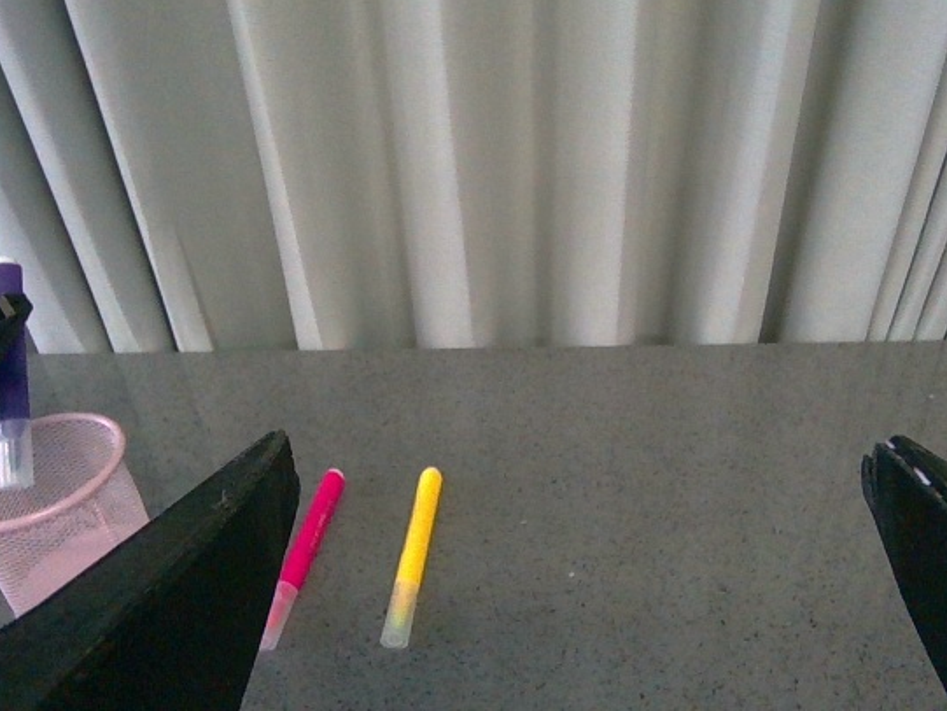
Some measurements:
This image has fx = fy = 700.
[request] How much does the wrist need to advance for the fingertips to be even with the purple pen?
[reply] 0.214 m
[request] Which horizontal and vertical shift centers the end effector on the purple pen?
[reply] 0.290 m to the left, 0.201 m down
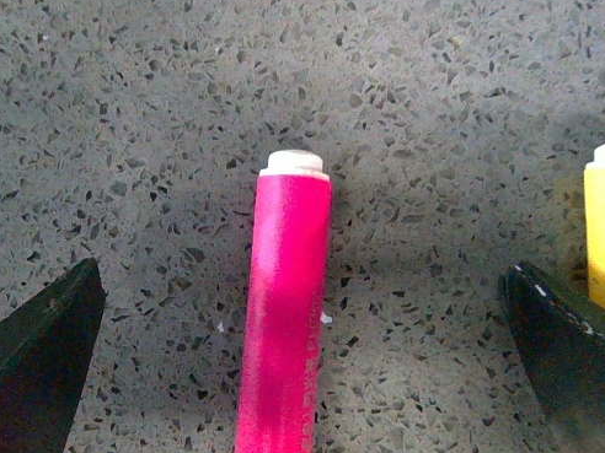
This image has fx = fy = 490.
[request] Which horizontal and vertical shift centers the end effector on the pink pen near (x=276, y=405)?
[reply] 0.004 m to the left, 0.014 m down
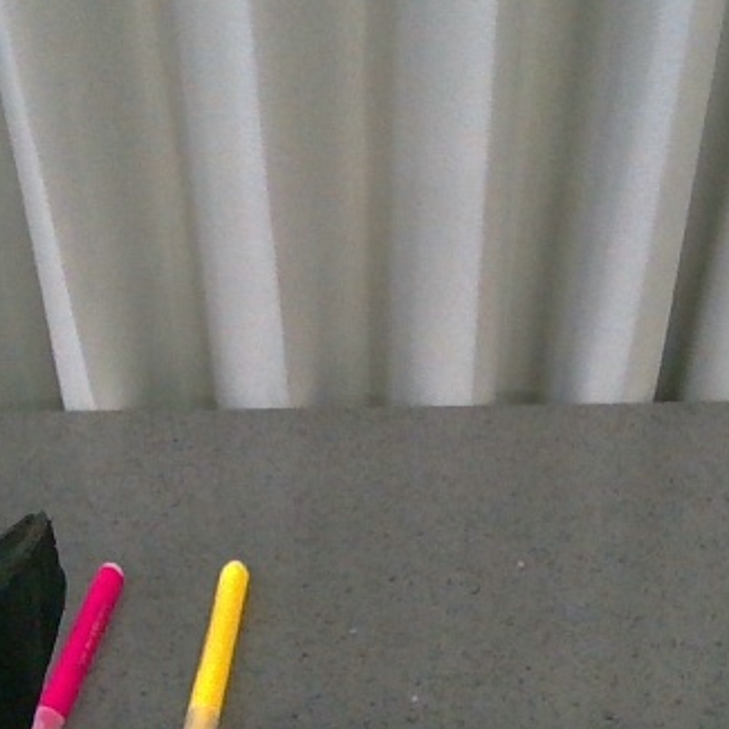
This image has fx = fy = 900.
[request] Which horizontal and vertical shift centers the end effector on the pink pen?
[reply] 0.143 m to the left, 0.289 m down
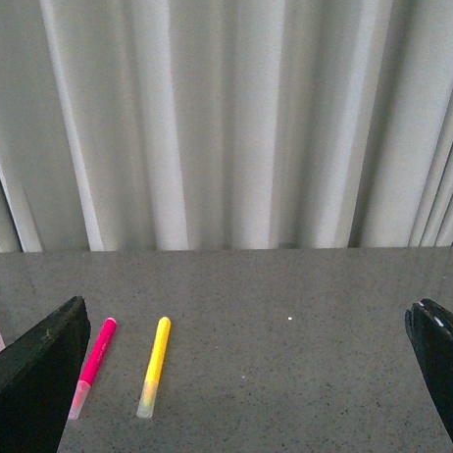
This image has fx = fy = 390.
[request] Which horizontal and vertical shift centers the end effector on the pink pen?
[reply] 0.138 m to the left, 0.288 m down
